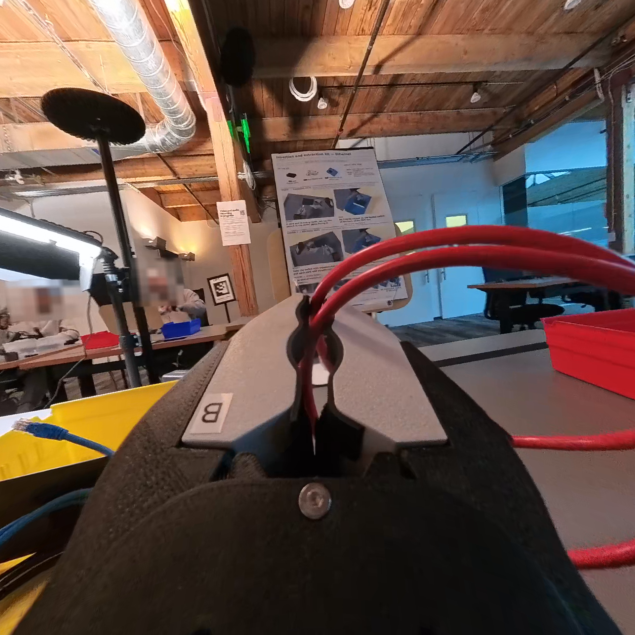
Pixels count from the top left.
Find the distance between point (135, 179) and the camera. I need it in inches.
Around 171.3 in.
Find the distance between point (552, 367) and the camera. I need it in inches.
Around 21.1 in.
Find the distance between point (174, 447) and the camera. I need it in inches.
Around 2.4 in.
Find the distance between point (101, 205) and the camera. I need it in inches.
Around 166.7 in.
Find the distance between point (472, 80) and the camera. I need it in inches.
Around 143.8 in.
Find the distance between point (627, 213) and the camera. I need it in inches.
Around 132.3 in.
